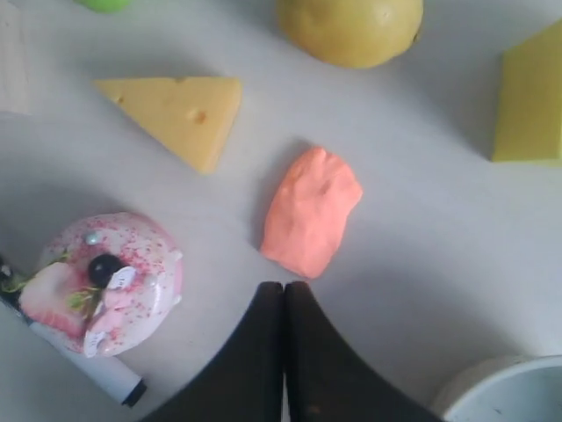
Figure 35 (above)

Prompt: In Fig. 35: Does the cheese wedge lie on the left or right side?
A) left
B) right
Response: A

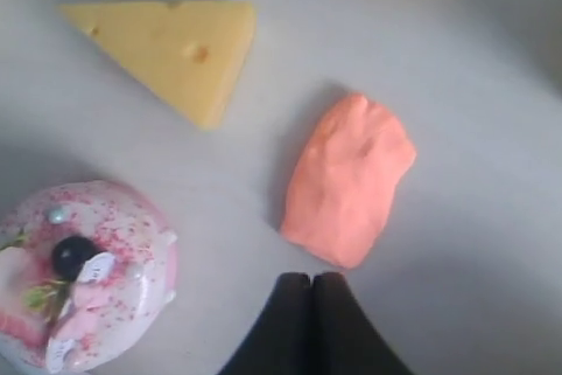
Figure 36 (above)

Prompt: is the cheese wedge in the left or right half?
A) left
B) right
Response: A

